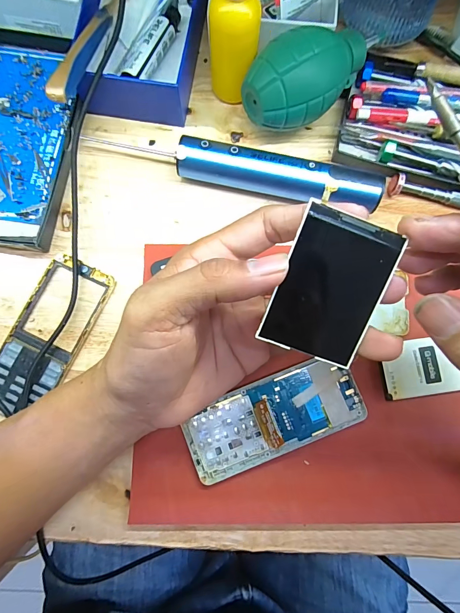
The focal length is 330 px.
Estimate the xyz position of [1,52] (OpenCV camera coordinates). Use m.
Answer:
(-0.190, -0.211, 0.275)

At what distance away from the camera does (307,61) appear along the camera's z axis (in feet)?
0.73

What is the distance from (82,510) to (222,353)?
0.513 feet

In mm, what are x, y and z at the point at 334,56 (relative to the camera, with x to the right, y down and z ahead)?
(72, -173, 230)

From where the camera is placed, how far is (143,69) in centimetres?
25.9

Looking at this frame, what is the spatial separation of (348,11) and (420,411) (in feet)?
1.08

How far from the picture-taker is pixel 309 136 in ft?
0.91

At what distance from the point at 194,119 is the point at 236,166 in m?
0.07

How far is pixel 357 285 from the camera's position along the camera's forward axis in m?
0.15

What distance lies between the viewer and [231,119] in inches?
10.96

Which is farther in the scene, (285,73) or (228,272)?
(285,73)

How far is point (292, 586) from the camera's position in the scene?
1.166ft

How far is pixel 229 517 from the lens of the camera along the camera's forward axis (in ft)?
0.74

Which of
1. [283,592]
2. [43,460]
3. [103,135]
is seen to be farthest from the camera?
[283,592]

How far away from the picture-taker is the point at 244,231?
16.0cm

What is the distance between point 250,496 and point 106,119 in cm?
31.0

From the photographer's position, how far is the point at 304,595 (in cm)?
34.7

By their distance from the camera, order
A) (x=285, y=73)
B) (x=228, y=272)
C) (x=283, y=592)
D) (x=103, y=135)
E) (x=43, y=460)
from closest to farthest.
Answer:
1. (x=228, y=272)
2. (x=43, y=460)
3. (x=285, y=73)
4. (x=103, y=135)
5. (x=283, y=592)

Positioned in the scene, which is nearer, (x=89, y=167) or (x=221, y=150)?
(x=221, y=150)

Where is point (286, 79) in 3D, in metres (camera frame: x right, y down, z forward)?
(0.038, -0.152, 0.223)

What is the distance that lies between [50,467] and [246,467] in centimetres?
11.9

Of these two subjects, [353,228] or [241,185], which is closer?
[353,228]

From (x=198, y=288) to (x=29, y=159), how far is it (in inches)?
8.57
